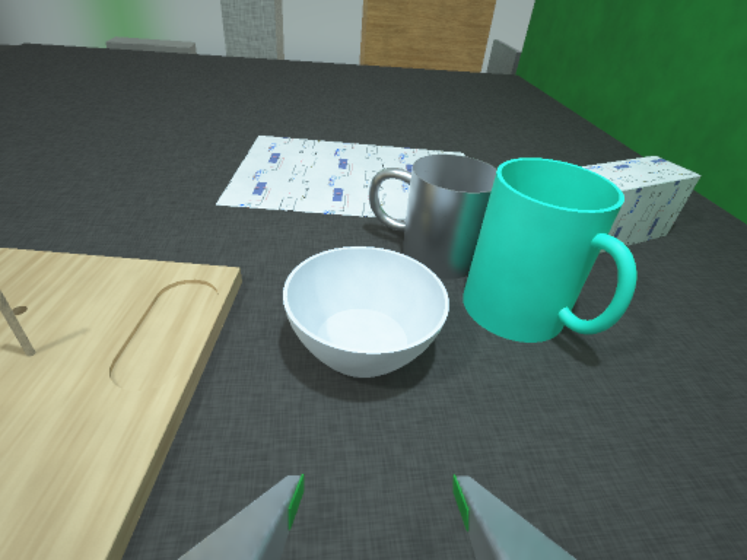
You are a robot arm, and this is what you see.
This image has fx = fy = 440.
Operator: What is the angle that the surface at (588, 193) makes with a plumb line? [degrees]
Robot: About 0°.
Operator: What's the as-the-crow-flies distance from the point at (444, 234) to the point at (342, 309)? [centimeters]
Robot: About 10 centimeters.
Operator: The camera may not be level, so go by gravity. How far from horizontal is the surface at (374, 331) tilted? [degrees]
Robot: About 0°.
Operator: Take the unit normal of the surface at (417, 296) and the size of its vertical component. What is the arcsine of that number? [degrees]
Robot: About 24°.
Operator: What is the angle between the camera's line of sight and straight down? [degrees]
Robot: About 53°.
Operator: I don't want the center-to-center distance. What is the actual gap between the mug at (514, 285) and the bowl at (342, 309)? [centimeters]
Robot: About 4 centimeters.
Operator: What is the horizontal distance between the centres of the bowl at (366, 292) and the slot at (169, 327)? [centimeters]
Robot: About 13 centimeters.
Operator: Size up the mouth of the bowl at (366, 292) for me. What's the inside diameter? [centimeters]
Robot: About 10 centimeters.
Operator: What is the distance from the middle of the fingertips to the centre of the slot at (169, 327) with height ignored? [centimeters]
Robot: About 19 centimeters.
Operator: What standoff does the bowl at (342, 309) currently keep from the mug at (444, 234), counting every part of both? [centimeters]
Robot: About 5 centimeters.
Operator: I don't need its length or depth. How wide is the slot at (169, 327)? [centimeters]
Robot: About 4 centimeters.
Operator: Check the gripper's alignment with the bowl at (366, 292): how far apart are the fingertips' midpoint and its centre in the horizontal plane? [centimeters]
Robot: About 15 centimeters.
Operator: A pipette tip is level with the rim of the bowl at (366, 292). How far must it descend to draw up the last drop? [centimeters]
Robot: About 4 centimeters.
